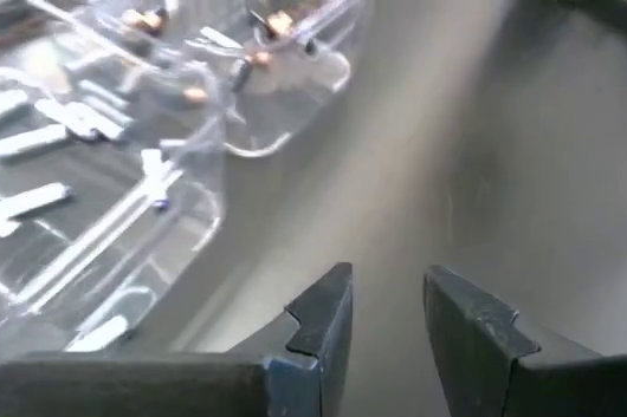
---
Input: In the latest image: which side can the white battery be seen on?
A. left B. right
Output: A
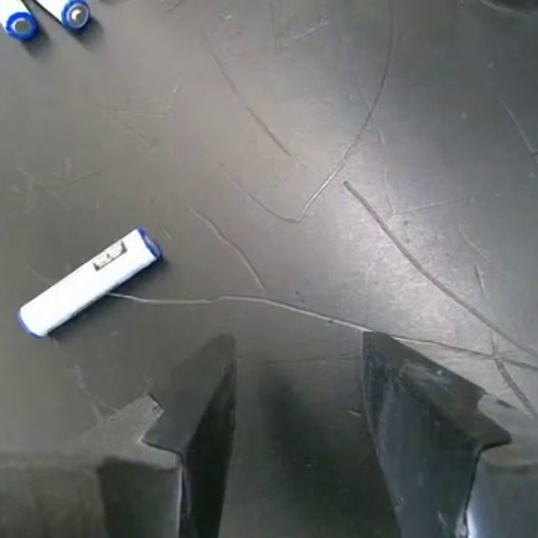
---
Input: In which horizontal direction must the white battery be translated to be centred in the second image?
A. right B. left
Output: A
